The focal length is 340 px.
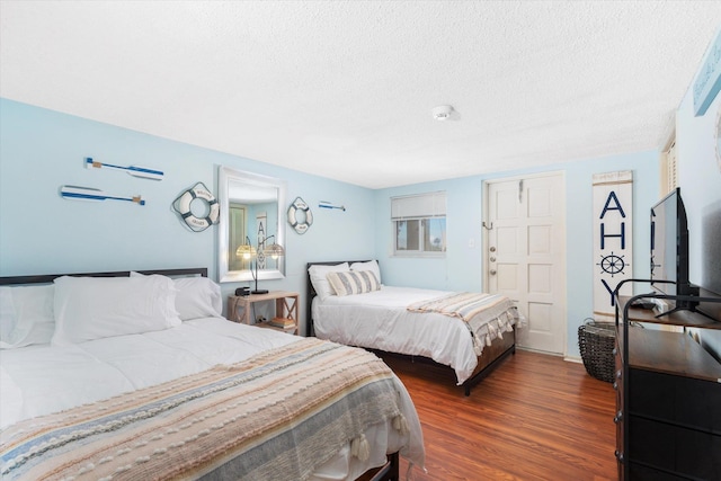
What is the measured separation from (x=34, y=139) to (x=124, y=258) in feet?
3.36

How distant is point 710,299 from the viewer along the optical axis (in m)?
1.20

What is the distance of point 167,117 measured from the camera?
103 inches

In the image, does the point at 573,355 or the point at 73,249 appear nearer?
the point at 73,249

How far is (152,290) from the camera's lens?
2.52m

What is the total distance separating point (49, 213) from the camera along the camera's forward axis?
2.45 metres

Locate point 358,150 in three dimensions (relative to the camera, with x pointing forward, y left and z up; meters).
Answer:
(3.43, 0.02, 0.91)

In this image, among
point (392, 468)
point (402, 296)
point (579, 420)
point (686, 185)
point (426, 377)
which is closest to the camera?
point (392, 468)

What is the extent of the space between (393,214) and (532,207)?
2.01 m

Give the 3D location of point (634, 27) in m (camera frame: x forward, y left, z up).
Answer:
(1.54, -1.24, 0.96)

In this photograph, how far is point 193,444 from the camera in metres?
1.04

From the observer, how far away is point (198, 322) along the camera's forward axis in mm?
2670

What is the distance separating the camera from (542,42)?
1645 mm

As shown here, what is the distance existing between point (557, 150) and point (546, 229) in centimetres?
106

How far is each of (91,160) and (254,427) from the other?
2.61 meters

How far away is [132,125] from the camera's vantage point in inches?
109

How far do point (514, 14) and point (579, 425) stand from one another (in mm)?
2696

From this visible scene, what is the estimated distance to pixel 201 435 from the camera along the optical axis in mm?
1074

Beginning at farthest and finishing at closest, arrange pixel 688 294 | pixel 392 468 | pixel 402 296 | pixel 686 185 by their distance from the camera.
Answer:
pixel 402 296
pixel 686 185
pixel 392 468
pixel 688 294

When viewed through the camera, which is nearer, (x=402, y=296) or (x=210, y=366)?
(x=210, y=366)

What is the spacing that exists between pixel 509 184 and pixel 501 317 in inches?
70.6

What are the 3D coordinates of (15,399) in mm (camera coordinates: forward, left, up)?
(1363, 1387, -638)
